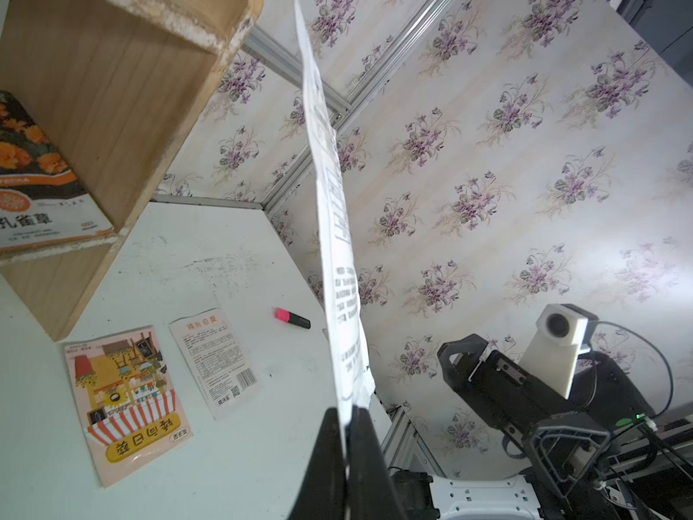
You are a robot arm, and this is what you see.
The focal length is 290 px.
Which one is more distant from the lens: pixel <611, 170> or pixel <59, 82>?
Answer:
Pixel <611, 170>
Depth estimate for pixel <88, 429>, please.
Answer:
Approximately 36 centimetres
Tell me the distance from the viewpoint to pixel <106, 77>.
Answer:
Approximately 26 centimetres
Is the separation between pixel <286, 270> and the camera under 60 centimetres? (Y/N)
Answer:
N
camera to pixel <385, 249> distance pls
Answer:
Approximately 86 centimetres
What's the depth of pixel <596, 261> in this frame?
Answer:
Approximately 66 centimetres
